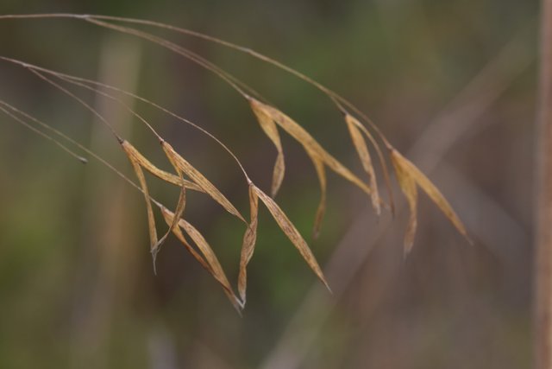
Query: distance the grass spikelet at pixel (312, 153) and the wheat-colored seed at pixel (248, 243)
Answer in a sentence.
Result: The vector from the grass spikelet at pixel (312, 153) to the wheat-colored seed at pixel (248, 243) has a length of 13 millimetres.
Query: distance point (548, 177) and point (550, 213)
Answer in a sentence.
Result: The vector from point (548, 177) to point (550, 213) has a length of 4 millimetres.
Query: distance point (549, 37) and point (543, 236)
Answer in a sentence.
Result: The vector from point (549, 37) to point (543, 236) has a length of 21 millimetres.
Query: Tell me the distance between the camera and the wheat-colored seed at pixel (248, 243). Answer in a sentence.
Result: The distance from the camera to the wheat-colored seed at pixel (248, 243) is 98 millimetres.
